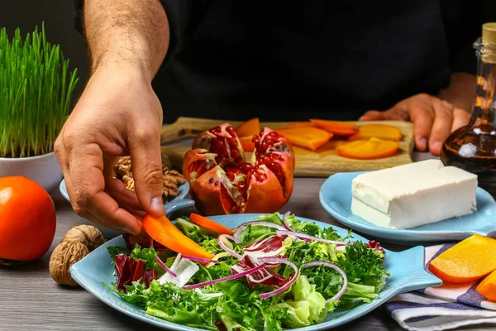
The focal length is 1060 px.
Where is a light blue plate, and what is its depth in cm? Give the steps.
Pixel: (168, 206)
Edge pixels: (59, 188), (193, 201)
Size in pixels = √((193 - 59)² + (201 - 188)²) = 135 px
Physical size ≈ 12.6 cm
Distance = focal length · physical size / size in pixels = 1060 · 12.6 / 135 = 98.9 cm
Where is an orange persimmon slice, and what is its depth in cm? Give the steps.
Pixel: (173, 237)
Edge pixels: (143, 219), (211, 258)
Size in pixels = √((211 - 143)² + (258 - 219)²) = 78 px
Physical size ≈ 6.4 cm
Distance = focal length · physical size / size in pixels = 1060 · 6.4 / 78 = 87.0 cm
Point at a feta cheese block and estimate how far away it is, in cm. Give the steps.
Pixel: (414, 194)
Edge pixels: (351, 201), (475, 189)
Size in pixels = √((475 - 351)² + (201 - 189)²) = 125 px
Physical size ≈ 12.0 cm
Distance = focal length · physical size / size in pixels = 1060 · 12.0 / 125 = 101.8 cm
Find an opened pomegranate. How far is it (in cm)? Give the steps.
Pixel: (238, 175)
Edge pixels: (183, 170), (293, 173)
Size in pixels = √((293 - 183)² + (173 - 170)²) = 110 px
Physical size ≈ 10.7 cm
Distance = focal length · physical size / size in pixels = 1060 · 10.7 / 110 = 103.1 cm
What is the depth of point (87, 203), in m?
0.87
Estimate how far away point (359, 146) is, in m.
1.22
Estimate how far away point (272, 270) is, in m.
0.84
